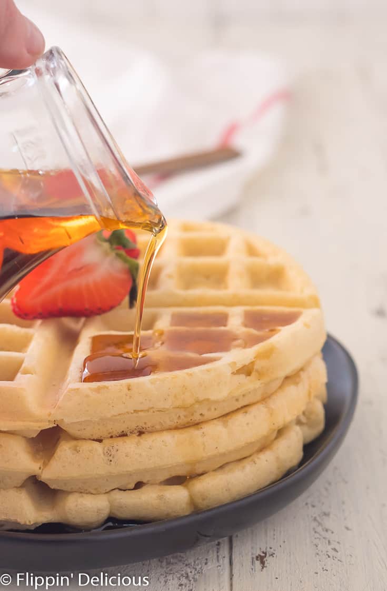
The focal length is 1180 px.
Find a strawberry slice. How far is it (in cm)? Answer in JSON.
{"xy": [79, 279], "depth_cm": 40.5}
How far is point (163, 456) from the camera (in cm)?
37.4
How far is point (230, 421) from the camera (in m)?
0.383
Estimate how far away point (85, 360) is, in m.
0.384
